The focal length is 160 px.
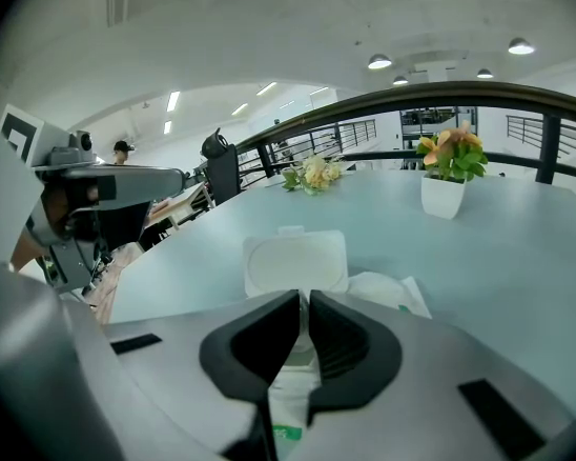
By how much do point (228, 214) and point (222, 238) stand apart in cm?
15.5

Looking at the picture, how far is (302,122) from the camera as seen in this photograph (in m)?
0.638

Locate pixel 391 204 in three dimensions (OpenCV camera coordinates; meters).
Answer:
(0.200, -0.048, 0.266)

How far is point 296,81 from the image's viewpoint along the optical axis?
2.523 m

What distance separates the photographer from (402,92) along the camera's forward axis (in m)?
0.307

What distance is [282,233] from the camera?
13.4 centimetres

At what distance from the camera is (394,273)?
153 mm

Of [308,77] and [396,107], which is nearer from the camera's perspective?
[396,107]

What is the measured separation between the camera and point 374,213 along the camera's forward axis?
0.261 m

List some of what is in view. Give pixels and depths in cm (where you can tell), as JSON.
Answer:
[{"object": "lid", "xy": [293, 260], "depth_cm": 12.6}, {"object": "wipe", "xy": [292, 395]}]

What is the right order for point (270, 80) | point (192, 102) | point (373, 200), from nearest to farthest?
1. point (373, 200)
2. point (270, 80)
3. point (192, 102)

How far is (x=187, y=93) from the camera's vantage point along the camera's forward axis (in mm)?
3141

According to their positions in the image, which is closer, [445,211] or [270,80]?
[445,211]

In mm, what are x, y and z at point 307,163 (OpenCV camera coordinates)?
(56, -200, 447)

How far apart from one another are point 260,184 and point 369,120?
241.57 inches

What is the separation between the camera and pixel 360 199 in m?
0.322

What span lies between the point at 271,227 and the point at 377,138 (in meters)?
6.804

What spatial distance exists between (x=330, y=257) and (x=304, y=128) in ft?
2.453
